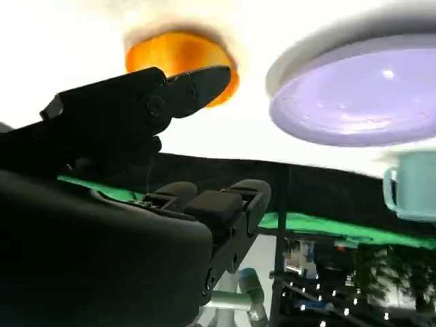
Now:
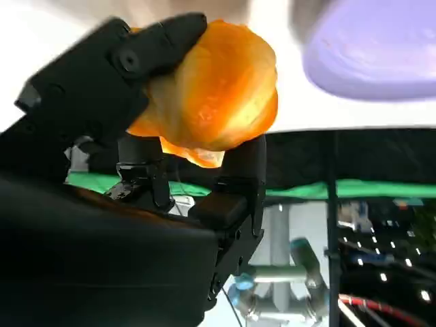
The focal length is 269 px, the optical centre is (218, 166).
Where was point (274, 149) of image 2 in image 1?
[238, 178]
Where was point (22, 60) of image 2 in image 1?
[75, 70]
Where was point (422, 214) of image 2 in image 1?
[360, 263]
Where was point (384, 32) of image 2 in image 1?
[317, 99]
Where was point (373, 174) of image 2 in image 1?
[317, 210]
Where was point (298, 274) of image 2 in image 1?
[243, 303]
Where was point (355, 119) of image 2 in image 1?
[303, 157]
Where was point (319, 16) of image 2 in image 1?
[281, 82]
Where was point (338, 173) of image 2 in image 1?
[289, 207]
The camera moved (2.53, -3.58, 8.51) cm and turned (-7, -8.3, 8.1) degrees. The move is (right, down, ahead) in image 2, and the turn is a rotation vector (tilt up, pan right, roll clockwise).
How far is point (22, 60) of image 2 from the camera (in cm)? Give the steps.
Same point in image 1: (75, 70)
Lens distortion: small
Corrected for the turn = (75, 70) rotated by (7, 8.3, -8.1) degrees = (103, 58)
Parallax in x = 103 - 22 = 81 px
Pixels from centre = 103 - 218 = -115 px
Depth = (focal length · move right - pixels from centre · move ahead) / parallax = (269 · 2.53 - (-115) · 8.51) / 81 = (680.57 - (-978.65)) / 81 = 1659.22 / 81 = 20.5 cm
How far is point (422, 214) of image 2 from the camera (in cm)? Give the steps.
Same point in image 1: (360, 263)
Lens distortion: small
Corrected for the turn = (360, 263) rotated by (7, 8.3, -8.1) degrees = (420, 210)
Parallax in y = 210 - 214 = -4 px, too small to triangulate
Depth by eye ≈ 360.1 cm
